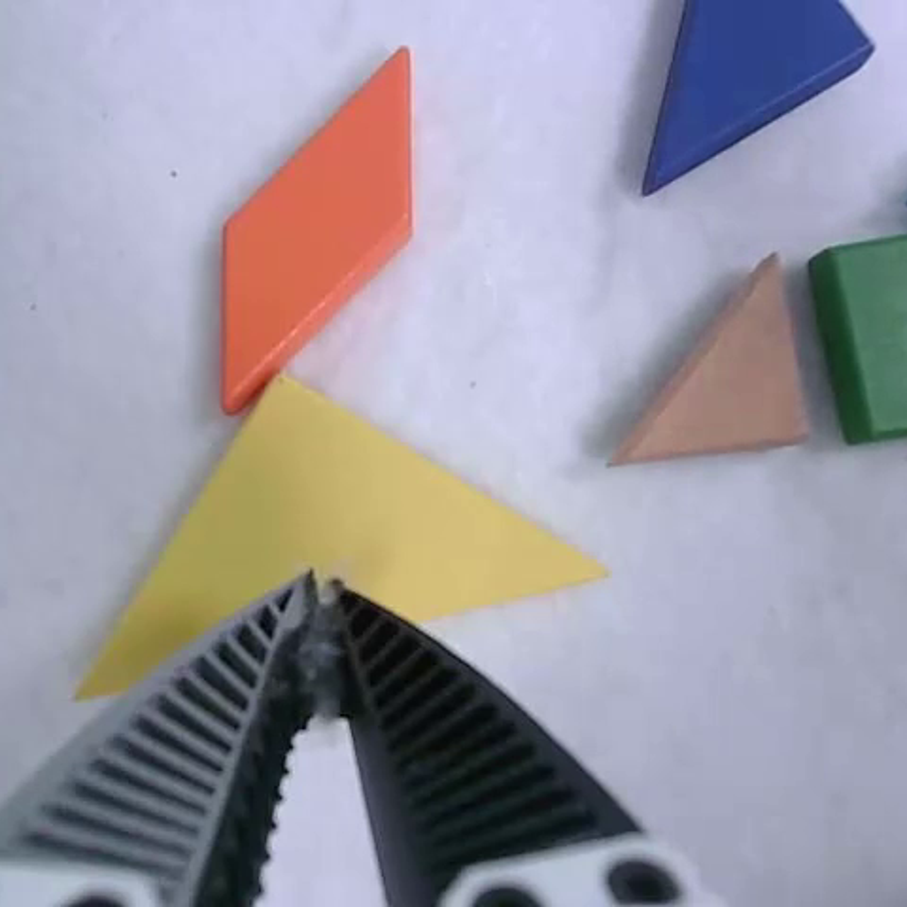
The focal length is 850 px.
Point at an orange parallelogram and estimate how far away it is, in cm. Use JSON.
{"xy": [316, 233], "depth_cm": 15.1}
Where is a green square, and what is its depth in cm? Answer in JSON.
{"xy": [900, 331], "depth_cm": 14.2}
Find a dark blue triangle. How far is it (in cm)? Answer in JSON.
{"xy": [751, 74], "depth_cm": 14.8}
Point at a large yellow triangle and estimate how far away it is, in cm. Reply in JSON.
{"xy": [342, 520], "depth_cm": 14.5}
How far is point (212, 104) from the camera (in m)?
0.163
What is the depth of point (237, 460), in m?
0.147
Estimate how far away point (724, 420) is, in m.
0.145
